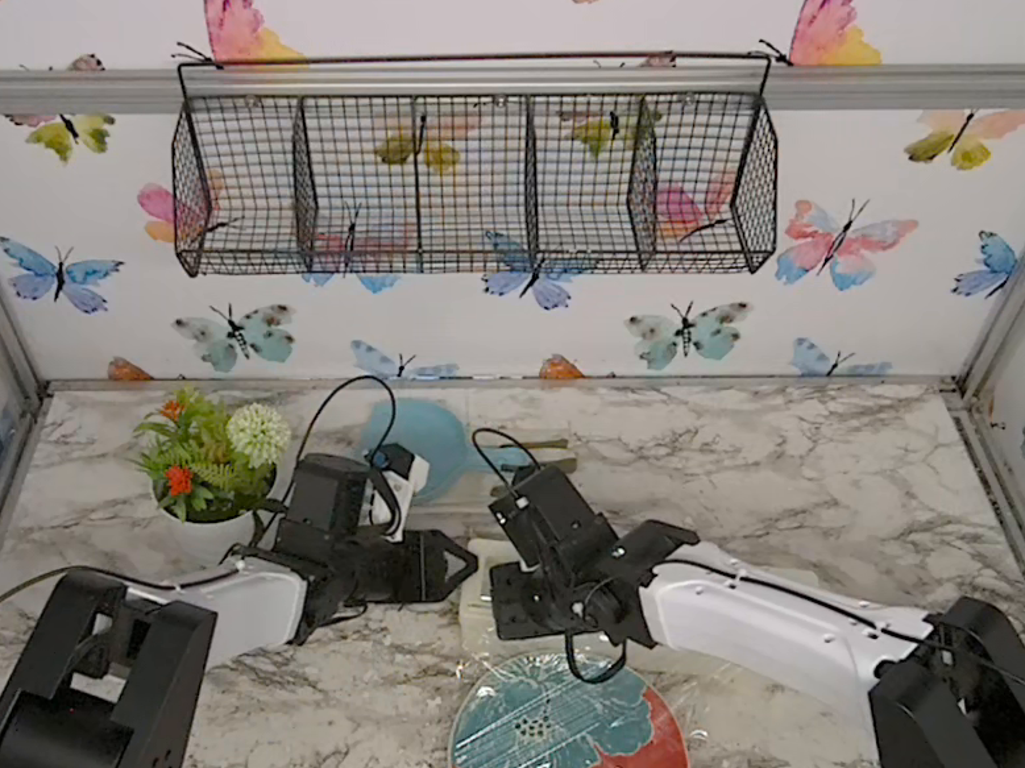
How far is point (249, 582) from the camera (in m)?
0.684
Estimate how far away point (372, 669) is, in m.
0.987
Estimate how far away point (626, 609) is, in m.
0.671
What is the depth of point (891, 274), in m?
1.149
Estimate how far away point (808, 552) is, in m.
1.078
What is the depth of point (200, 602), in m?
0.592
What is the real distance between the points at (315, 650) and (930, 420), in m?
0.784
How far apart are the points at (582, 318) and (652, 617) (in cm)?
61.9
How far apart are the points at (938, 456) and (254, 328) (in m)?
0.829
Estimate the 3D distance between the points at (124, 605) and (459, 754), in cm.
41.4
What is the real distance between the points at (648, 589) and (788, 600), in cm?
9.2
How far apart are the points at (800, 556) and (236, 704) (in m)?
0.611
